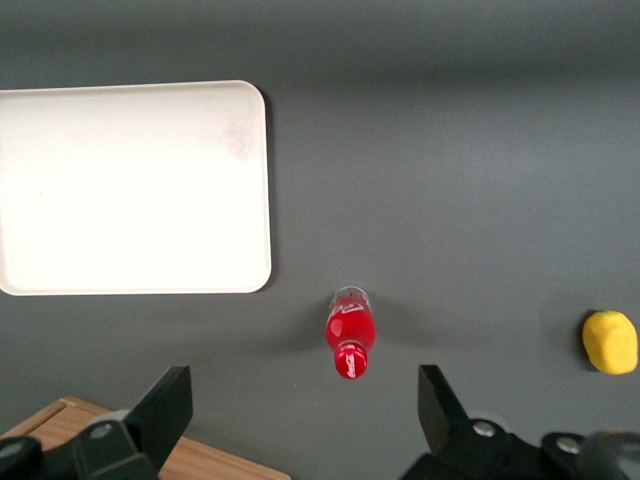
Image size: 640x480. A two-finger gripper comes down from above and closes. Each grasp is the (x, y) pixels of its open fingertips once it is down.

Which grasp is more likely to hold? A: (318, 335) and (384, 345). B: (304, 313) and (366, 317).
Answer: A

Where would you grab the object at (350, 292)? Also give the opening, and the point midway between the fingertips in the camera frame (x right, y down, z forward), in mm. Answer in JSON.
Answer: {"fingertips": [[315, 344], [384, 339]], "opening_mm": 63, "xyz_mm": [23, 93, 352]}

